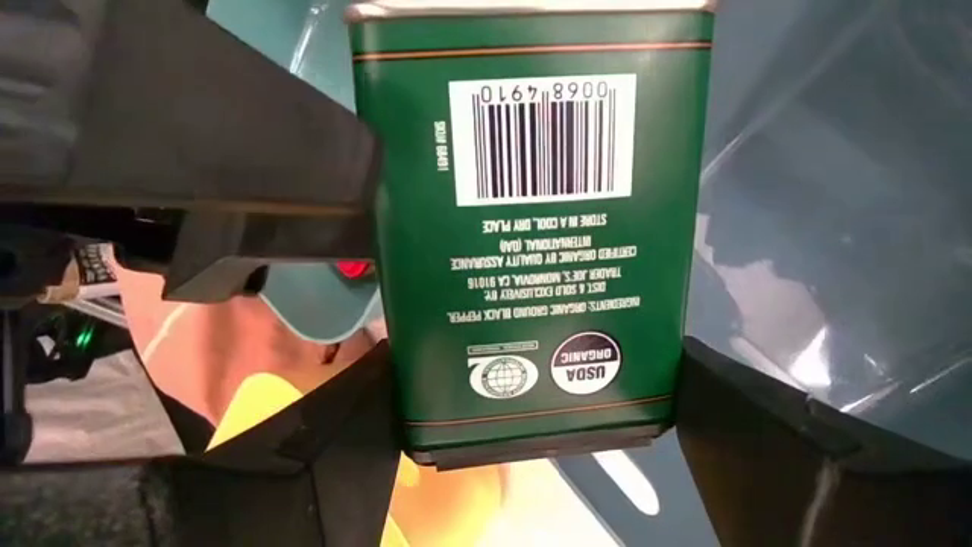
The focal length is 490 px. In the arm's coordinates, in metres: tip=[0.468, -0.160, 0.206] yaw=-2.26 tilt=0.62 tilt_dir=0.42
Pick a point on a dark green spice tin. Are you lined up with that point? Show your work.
Dark green spice tin: at (532, 228)
Going straight down, the gripper lands at: (538, 358)
Offset right in the image ~ 0.010 m
Offset up in the image ~ 0.029 m
Image right, in the arm's axes = (cos(yaw), sin(yaw)) = (cos(-2.26), sin(-2.26)) = (-0.636, -0.772)
Image up, in the arm's axes = (-sin(yaw), cos(yaw)) = (0.772, -0.636)
Move = offset right * image right + offset up * image up = 0.010 * (-0.636, -0.772) + 0.029 * (0.772, -0.636) = (0.016, -0.026) m
Goal = tip + move = (0.468, -0.160) + (0.016, -0.026) = (0.484, -0.186) m
Distance to move = sqrt(0.016**2 + (-0.026)**2) = 0.031 m
Lined up (within 0.02 m)? 0.031 >= 0.02, so no
